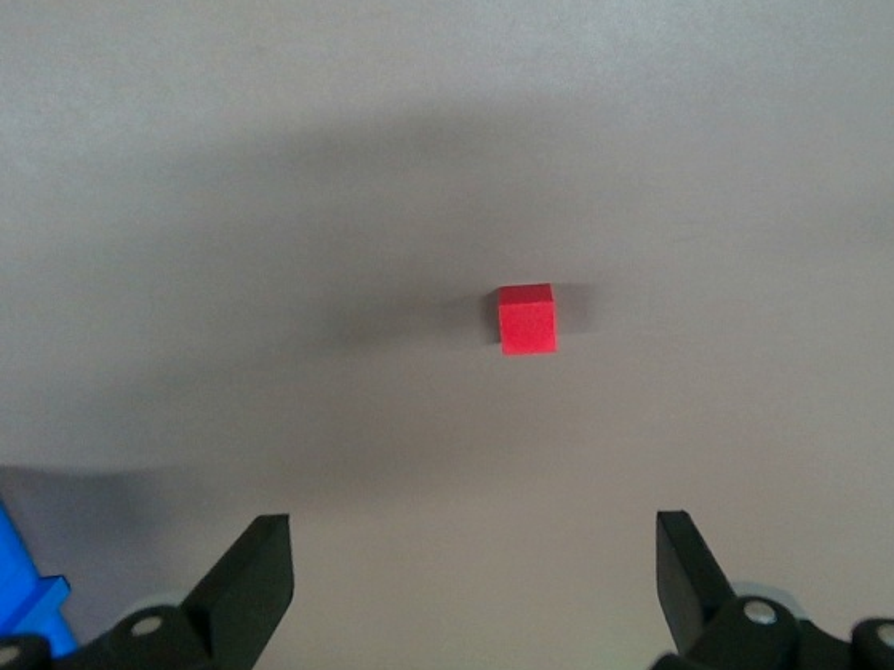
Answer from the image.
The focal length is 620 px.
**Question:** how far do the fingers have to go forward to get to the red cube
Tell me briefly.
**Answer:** 9.2 inches along the approach axis.

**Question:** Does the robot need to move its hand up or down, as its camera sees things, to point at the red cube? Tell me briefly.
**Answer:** Up, in the camera frame.

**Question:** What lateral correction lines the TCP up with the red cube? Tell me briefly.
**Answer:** About 0.7 inches right, I think.

